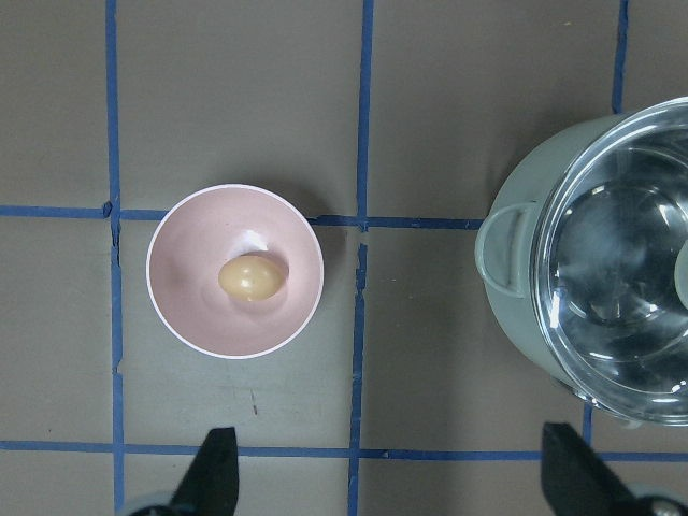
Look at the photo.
<question>Held up at the same distance, which would hide a larger area of the wall behind it, the egg near 252,278 or the pink bowl near 223,223?</question>
<answer>the pink bowl</answer>
<question>To slide the pink bowl near 223,223 to the horizontal centre of the photo, which way should it move, right or left?</question>
<answer>right</answer>
<question>If a label said the pink bowl near 223,223 is shorter than the egg near 252,278, would the label be inaccurate?</question>
<answer>yes</answer>
